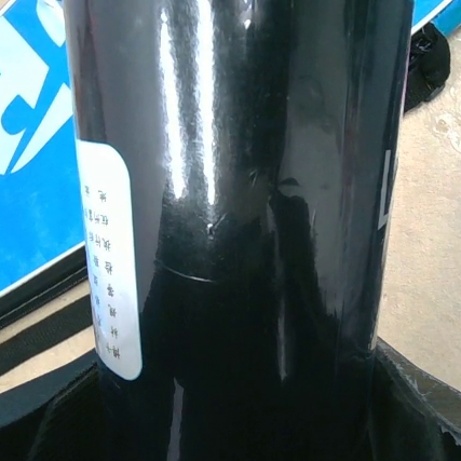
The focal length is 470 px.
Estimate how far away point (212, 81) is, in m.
0.068
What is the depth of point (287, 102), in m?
0.070
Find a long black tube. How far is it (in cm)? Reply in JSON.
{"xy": [241, 92], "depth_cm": 6.8}
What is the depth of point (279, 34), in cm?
6.6
